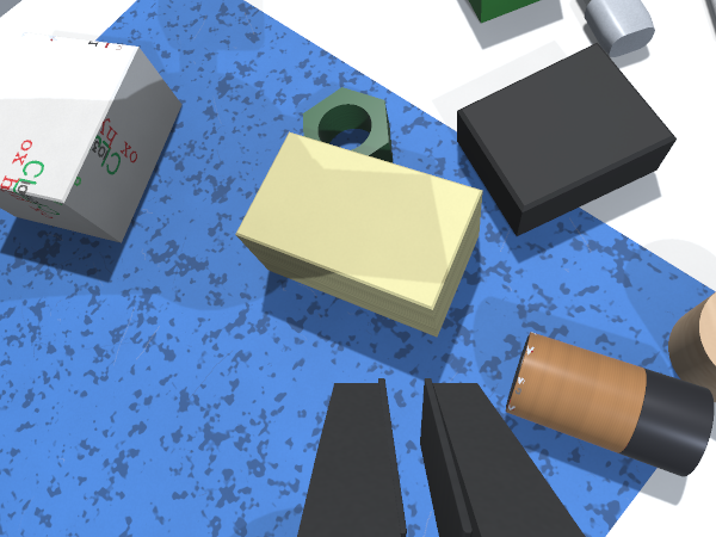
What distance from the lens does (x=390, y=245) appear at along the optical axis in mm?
176

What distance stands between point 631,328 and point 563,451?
46 mm

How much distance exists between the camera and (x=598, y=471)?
0.592 feet

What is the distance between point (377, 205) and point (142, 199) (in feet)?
0.380

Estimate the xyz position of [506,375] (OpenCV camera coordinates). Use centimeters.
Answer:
(4.9, 3.5, 19.4)

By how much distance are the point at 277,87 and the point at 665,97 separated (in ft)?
0.503

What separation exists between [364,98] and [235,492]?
150mm

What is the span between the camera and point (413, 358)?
0.201 meters

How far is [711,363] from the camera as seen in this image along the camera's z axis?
6.39 inches

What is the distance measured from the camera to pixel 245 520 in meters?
0.192

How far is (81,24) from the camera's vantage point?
28.4 centimetres

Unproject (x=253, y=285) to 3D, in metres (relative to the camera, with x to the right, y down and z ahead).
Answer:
(-0.040, 0.007, 0.220)

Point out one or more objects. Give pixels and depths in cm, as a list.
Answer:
- plug [615, 14]: 21.8 cm
- block [364, 230]: 17.9 cm
- battery [612, 403]: 16.2 cm
- nut [351, 116]: 22.8 cm
- box [69, 134]: 20.9 cm

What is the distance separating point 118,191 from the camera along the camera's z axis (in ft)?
0.744

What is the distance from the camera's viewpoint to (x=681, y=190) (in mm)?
206
